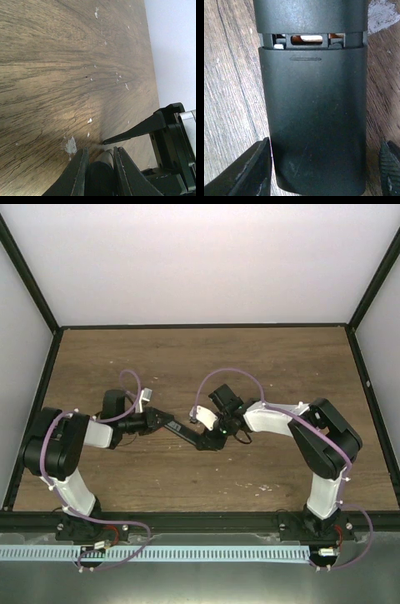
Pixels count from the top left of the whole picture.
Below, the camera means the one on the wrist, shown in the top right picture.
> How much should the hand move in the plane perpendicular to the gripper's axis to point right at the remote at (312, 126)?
Left 0.8cm, up 1.9cm.
